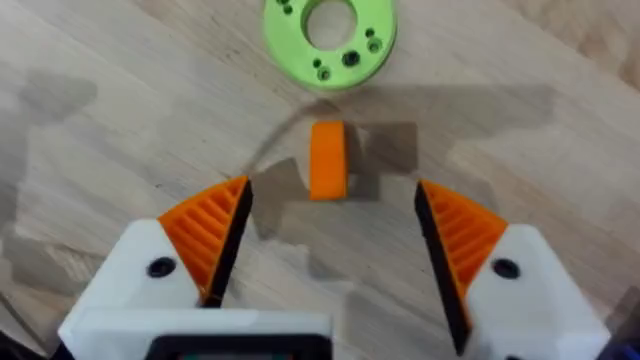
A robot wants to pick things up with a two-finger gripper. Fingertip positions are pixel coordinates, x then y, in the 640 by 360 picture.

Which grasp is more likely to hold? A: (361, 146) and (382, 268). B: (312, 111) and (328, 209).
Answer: B

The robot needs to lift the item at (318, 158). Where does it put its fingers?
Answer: [[294, 157], [363, 154]]

